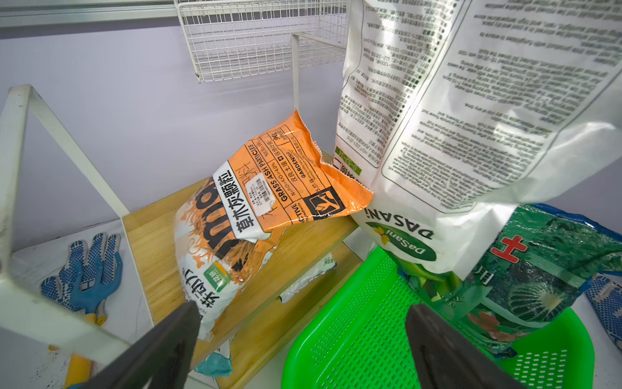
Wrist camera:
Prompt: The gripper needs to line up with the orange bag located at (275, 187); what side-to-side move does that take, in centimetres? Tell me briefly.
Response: My estimate is 2.9cm to the left.

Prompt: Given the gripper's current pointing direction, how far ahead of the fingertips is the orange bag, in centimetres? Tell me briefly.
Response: Still 11.8cm.

